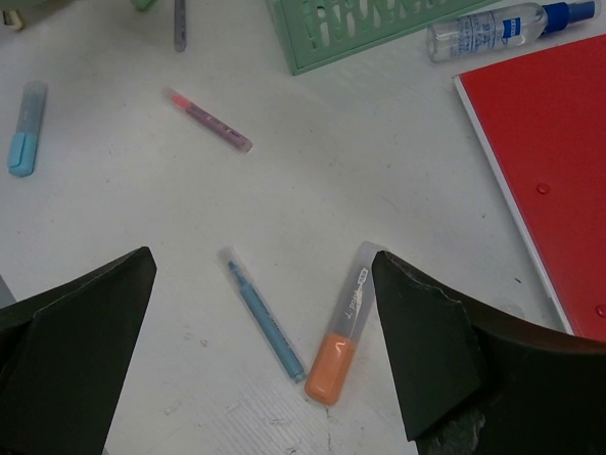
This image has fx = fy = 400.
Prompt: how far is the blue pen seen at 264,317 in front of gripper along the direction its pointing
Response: 2.0 inches

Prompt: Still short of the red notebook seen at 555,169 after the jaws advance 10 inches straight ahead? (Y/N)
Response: N

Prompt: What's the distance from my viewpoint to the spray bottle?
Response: 12.8 inches

